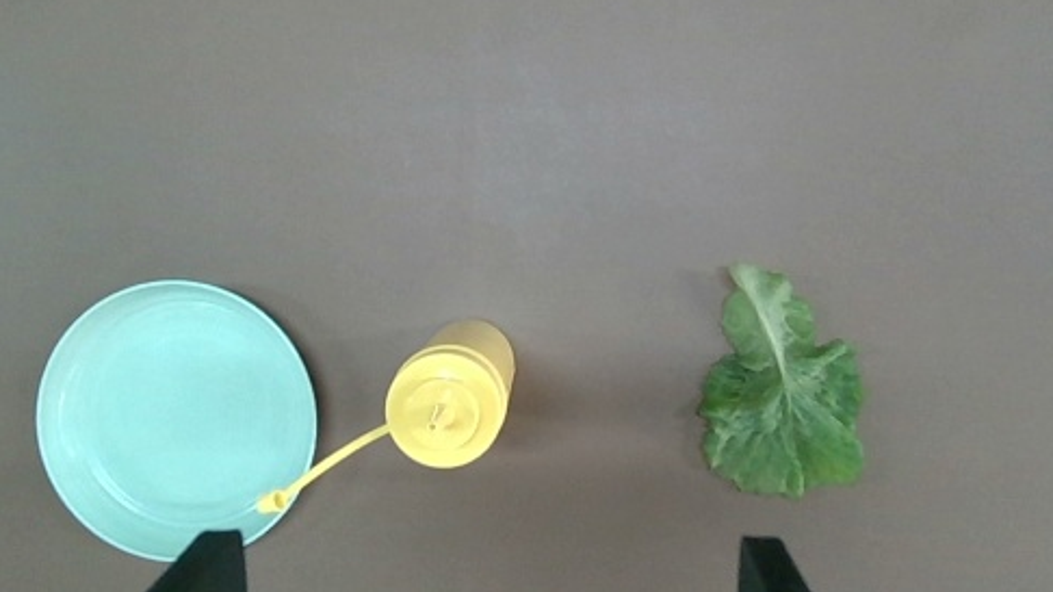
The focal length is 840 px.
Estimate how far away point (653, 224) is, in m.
0.601
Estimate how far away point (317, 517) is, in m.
0.610
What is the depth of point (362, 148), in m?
0.603
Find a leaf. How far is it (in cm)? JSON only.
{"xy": [778, 406], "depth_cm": 58.5}
